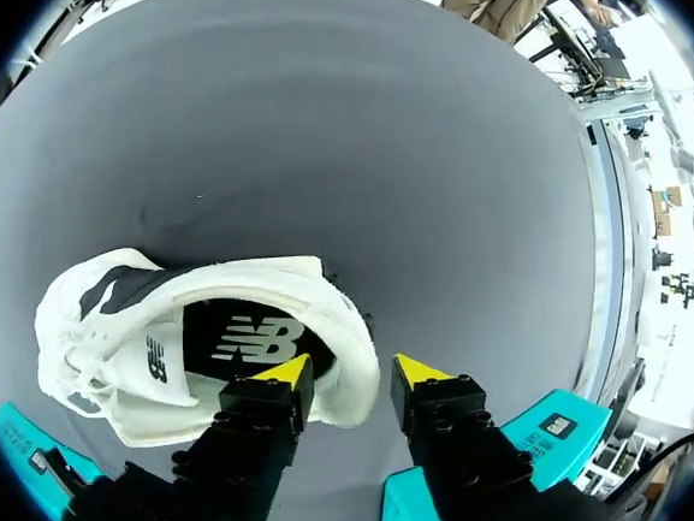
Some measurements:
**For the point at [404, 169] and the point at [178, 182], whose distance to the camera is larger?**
the point at [404, 169]

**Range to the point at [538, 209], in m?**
around 0.266 m

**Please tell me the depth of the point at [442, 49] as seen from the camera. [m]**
around 0.225 m

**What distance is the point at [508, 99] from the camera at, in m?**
around 0.256 m

